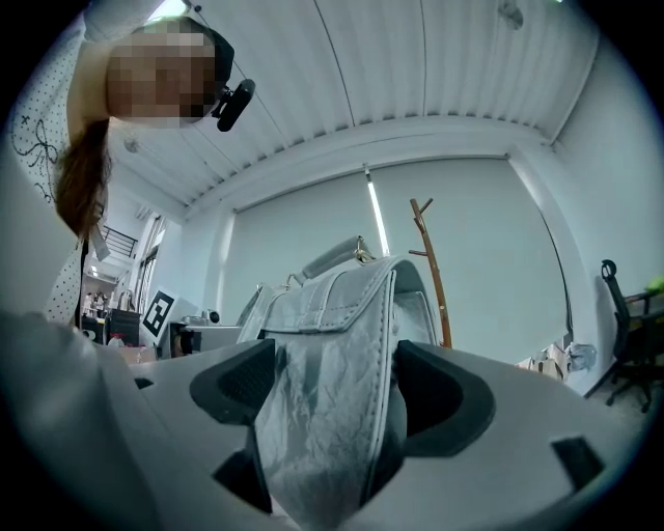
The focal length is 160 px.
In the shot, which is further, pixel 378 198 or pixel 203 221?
pixel 203 221

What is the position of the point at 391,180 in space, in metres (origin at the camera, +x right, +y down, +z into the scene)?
(0.546, -0.766, 1.308)

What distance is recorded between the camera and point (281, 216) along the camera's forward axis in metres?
1.539

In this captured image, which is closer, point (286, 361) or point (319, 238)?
point (286, 361)

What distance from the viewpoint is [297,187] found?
156.6 centimetres

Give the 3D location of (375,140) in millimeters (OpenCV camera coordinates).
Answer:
(403, -1172, 1243)

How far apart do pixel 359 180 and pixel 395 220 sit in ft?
1.829

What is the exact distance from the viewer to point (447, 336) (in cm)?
49.7

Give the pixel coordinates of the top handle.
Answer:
(330,256)

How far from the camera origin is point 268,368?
74 millimetres

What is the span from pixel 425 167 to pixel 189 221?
10.411 ft

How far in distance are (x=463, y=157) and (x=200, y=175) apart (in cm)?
305.4

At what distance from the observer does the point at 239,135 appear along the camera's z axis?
3.859ft

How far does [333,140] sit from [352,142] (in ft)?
0.605

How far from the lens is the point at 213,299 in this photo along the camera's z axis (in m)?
1.377

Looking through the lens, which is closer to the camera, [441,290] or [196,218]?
[441,290]

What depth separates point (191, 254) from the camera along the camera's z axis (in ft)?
5.124

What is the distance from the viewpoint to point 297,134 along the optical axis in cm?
130.7
